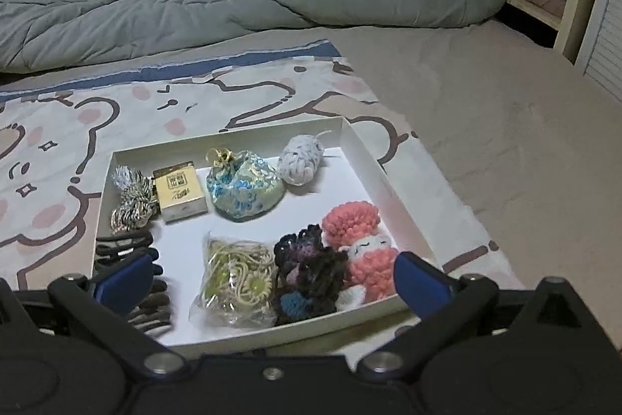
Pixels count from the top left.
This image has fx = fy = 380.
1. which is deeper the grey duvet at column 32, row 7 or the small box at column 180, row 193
The grey duvet
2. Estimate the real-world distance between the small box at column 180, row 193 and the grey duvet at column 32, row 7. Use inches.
29.5 inches
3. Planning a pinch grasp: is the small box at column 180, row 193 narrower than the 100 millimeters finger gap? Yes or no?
Yes
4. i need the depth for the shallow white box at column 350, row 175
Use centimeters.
48.4 centimeters
